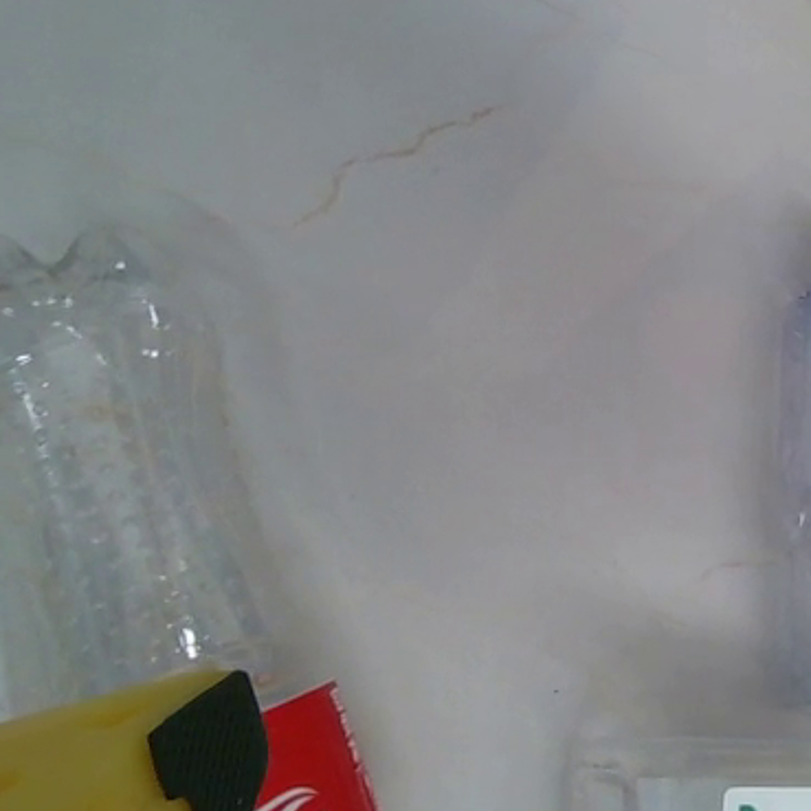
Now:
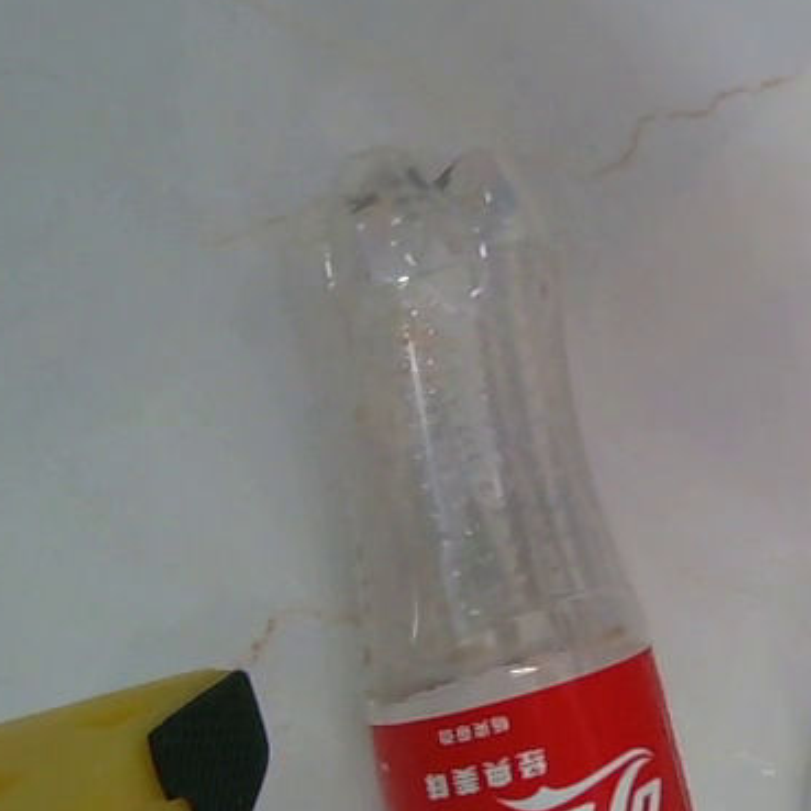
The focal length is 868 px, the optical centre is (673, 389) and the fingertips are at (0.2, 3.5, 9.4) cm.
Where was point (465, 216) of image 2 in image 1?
[90, 292]
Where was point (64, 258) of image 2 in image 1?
out of view
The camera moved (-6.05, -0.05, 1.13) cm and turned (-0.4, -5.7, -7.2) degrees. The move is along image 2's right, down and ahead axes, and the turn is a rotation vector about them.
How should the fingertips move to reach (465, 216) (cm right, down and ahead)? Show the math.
In image 1: (90, 292)
Lens distortion: small
Without the rotation = (90, 292) rotated by (0.4, 5.7, 7.2) degrees = (223, 229)
Disparity in x = 223 - 465 = -242 px
Pixels from centre = 223 - 673 = -450 px
Depth = (focal length × move right - pixels from centre × move ahead) / disparity = (868 × (-6.05) - (-450) × 1.13) / (-242) = (-5251.4 - (-508.5)) / (-242) = -4742.9 / (-242) = 19.6 cm
Right of the camera = (x - centre x) × depth / focal length = (465 - 673) × 19.6 / 868 = -4.7 cm
Down from the camera = (y - centre y) × depth / focal length = (216 - 389) × 19.6 / 868 = -3.9 cm
Offset = (right, down, depth) - fingertips = (-4.7, -3.9, 19.6) - (0.2, 3.5, 9.4) = (-4.9, -7.4, 10.2) cm
If I closed now, would that point be between the fingertips? no
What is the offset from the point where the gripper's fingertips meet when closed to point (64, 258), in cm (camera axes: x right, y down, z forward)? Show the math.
In image 1: out of view, so can't triangulate
Depth by eye ≈ 19.7 cm
Right of the camera ≈ -14.0 cm
Down from the camera ≈ -3.0 cm
Offset = (right, down, depth) - fingertips = (-14.0, -3.0, 19.7) - (0.2, 3.5, 9.4) = (-14.2, -6.5, 10.3) cm
If I closed now, would that point be between the fingertips? no
